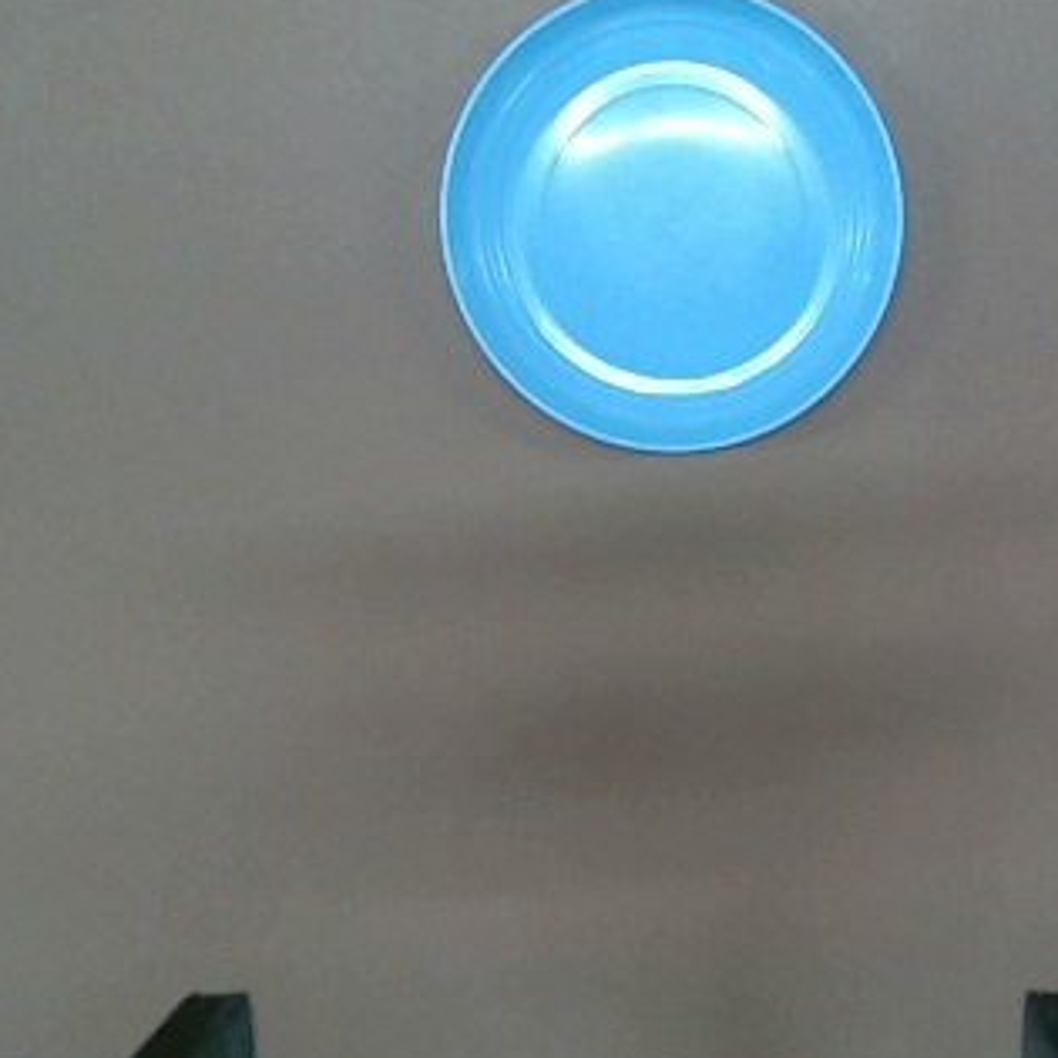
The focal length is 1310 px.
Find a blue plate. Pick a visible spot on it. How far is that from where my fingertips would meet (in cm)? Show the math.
Where the fingertips would meet: at (644, 1020), depth: about 16.4 cm
Blue plate: at (673, 179), depth: about 56.9 cm
Ahead = object depth - fingertip depth = 56.9 - 16.4 = 40.5 cm
Right of the fingertips: about -1.3 cm
Down from the fingertips: about -21.5 cm
Distance = sqrt(ahead^2 + right^2 + down^2) = sqrt(40.5^2 + (-1.3)^2 + (-21.5)^2) = 45.9 cm
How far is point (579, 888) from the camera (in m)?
0.650
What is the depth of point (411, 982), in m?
0.660
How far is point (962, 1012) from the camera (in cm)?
67.0
